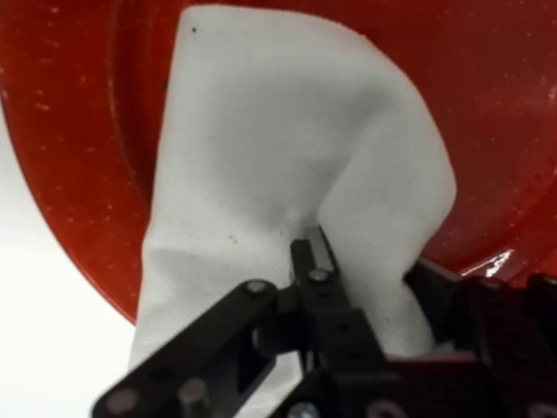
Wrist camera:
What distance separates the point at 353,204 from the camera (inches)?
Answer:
5.9 inches from the camera.
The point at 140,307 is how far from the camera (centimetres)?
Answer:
Around 16.4 centimetres.
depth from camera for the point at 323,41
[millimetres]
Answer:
Its depth is about 147 millimetres.
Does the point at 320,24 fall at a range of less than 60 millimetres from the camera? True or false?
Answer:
false
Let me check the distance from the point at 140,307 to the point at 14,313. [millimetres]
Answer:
Around 94 millimetres.
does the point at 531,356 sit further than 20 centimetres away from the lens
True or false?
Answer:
false
